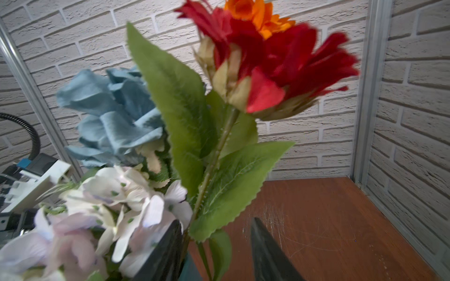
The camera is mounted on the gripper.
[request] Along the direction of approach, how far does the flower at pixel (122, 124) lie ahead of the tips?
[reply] 3.2 cm
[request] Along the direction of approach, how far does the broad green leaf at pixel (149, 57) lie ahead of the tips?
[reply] 2.7 cm
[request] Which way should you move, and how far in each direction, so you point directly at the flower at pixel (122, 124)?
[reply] 5.8 cm to the left / 4.9 cm up
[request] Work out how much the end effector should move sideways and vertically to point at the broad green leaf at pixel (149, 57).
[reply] 3.2 cm to the left / 8.5 cm up
